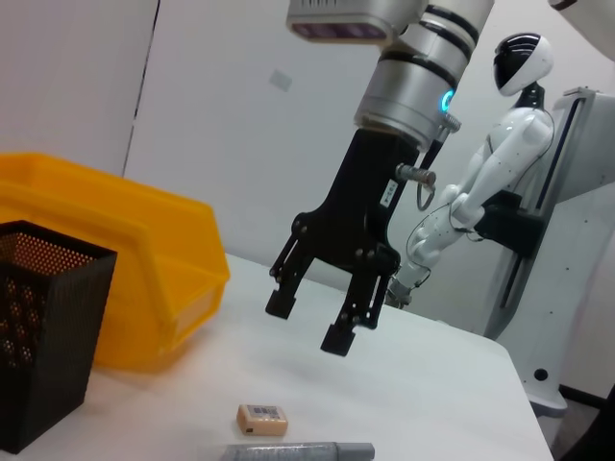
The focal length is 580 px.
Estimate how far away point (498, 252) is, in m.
2.652
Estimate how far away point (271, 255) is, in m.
0.869
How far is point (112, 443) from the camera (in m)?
0.367
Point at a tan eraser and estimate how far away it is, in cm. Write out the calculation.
Location: (261, 419)
Endpoints: (236, 419), (287, 422)
Apparent size = √((287 - 236)² + (422 - 419)²) = 51 px
Real size ≈ 3.7 cm
Depth = focal length × real size / apparent size = 580 × 3.7 / 51 = 42.1 cm
